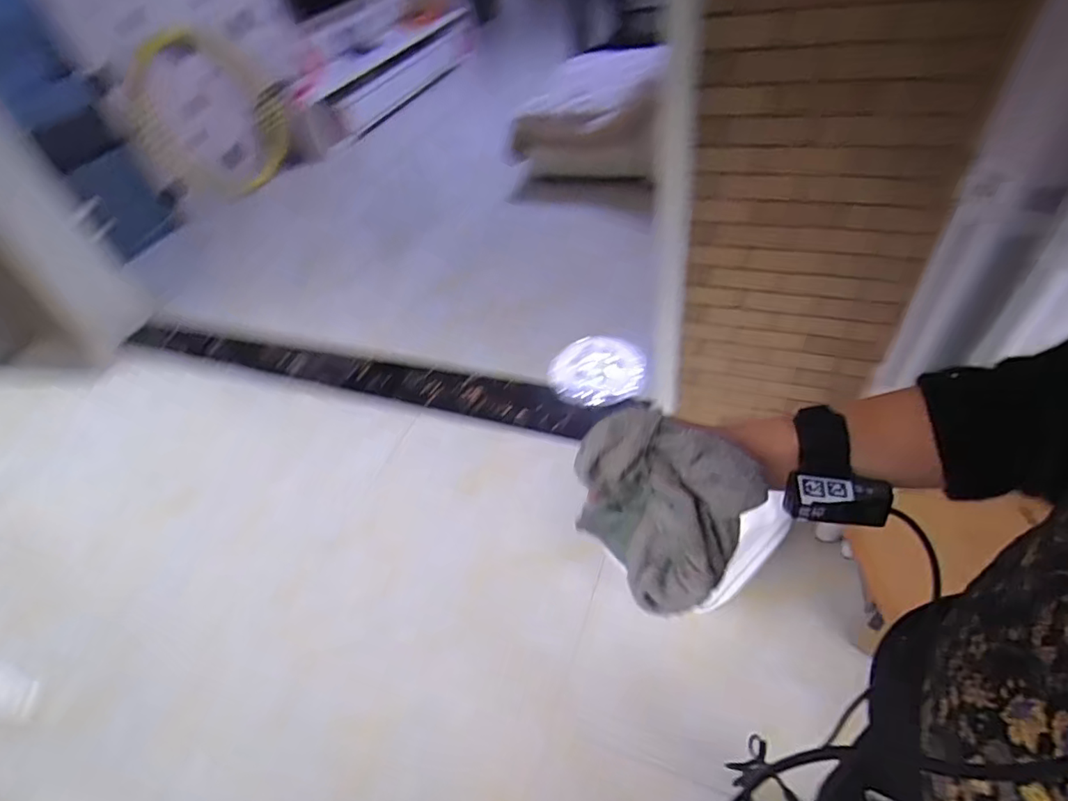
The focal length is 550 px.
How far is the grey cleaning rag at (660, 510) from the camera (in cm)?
44.3
